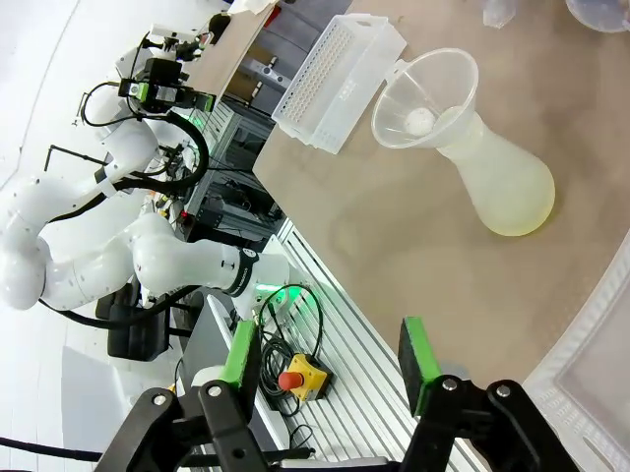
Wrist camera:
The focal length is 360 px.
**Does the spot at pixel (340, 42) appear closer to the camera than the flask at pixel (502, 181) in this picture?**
Nope

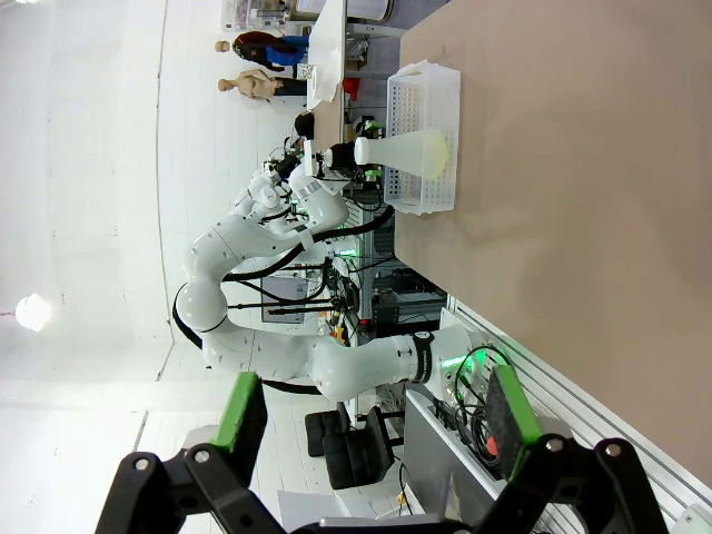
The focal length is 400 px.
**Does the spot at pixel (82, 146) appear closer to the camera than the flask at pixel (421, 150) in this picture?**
Nope

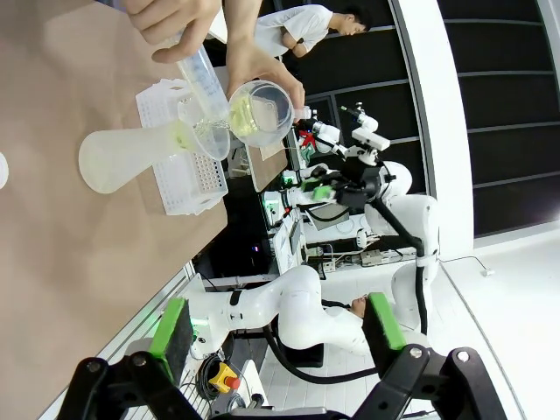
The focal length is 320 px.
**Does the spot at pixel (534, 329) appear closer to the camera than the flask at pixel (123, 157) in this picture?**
Nope

